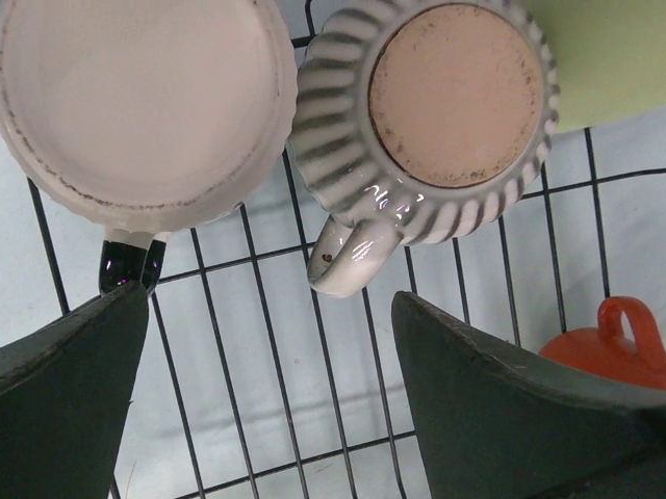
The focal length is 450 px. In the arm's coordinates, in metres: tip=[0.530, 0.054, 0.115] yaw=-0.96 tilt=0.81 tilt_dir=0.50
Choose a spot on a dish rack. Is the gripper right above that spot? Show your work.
Dish rack: pixel (245, 311)
Spot straight below the gripper: (250, 271)
Error right in the image: about -0.003 m
Error up in the image: about -0.024 m
Image right, in the arm's axes = (cos(yaw), sin(yaw)) = (cos(-0.96), sin(-0.96)) = (0.574, -0.819)
Image up, in the arm's axes = (-sin(yaw), cos(yaw)) = (0.819, 0.574)
Move = error right * image right + error up * image up = -0.003 * (0.574, -0.819) + (-0.024) * (0.819, 0.574) = (-0.021, -0.011) m
Target = tip + move = (0.530, 0.054) + (-0.021, -0.011) = (0.509, 0.043) m
Distance to move = sqrt((-0.021)^2 + (-0.011)^2) = 0.024 m
Lined up (within 0.02 m)? 0.024 >= 0.02, so no
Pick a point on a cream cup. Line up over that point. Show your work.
Cream cup: pixel (139, 103)
Spot straight below the gripper: (250, 271)
Error right in the image: about -0.036 m
Error up in the image: about 0.060 m
Image right, in the arm's axes = (cos(yaw), sin(yaw)) = (cos(-0.96), sin(-0.96)) = (0.574, -0.819)
Image up, in the arm's axes = (-sin(yaw), cos(yaw)) = (0.819, 0.574)
Move = error right * image right + error up * image up = -0.036 * (0.574, -0.819) + 0.060 * (0.819, 0.574) = (0.028, 0.064) m
Target = tip + move = (0.530, 0.054) + (0.028, 0.064) = (0.558, 0.118) m
Distance to move = sqrt(0.028^2 + 0.064^2) = 0.070 m
Already lined up (within 0.02 m)? 0.070 >= 0.02, so no
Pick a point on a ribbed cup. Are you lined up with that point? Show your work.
Ribbed cup: pixel (431, 115)
Spot straight below the gripper: (250, 271)
Error right in the image: about 0.053 m
Error up in the image: about 0.062 m
Image right, in the arm's axes = (cos(yaw), sin(yaw)) = (cos(-0.96), sin(-0.96)) = (0.574, -0.819)
Image up, in the arm's axes = (-sin(yaw), cos(yaw)) = (0.819, 0.574)
Move = error right * image right + error up * image up = 0.053 * (0.574, -0.819) + 0.062 * (0.819, 0.574) = (0.081, -0.008) m
Target = tip + move = (0.530, 0.054) + (0.081, -0.008) = (0.611, 0.046) m
Distance to move = sqrt(0.081^2 + (-0.008)^2) = 0.081 m
Lined up (within 0.02 m)? 0.081 >= 0.02, so no
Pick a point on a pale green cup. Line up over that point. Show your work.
Pale green cup: pixel (630, 53)
Spot straight below the gripper: (250, 271)
Error right in the image: about 0.128 m
Error up in the image: about 0.085 m
Image right, in the arm's axes = (cos(yaw), sin(yaw)) = (cos(-0.96), sin(-0.96)) = (0.574, -0.819)
Image up, in the arm's axes = (-sin(yaw), cos(yaw)) = (0.819, 0.574)
Move = error right * image right + error up * image up = 0.128 * (0.574, -0.819) + 0.085 * (0.819, 0.574) = (0.143, -0.056) m
Target = tip + move = (0.530, 0.054) + (0.143, -0.056) = (0.673, -0.002) m
Distance to move = sqrt(0.143^2 + (-0.056)^2) = 0.154 m
Already lined up (within 0.02 m)? 0.154 >= 0.02, so no
